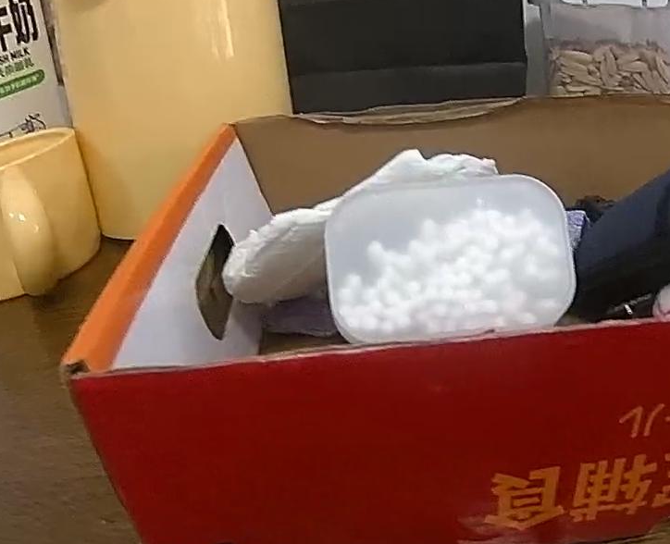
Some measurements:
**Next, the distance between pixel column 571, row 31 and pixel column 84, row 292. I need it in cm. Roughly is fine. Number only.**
37

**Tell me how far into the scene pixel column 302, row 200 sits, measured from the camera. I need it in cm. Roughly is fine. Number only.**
36

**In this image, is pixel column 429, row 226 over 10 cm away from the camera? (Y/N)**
Y.

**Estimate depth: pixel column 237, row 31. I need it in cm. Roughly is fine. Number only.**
38

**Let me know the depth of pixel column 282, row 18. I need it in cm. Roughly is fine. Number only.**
49

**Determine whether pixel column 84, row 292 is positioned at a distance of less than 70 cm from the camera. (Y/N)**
Y.

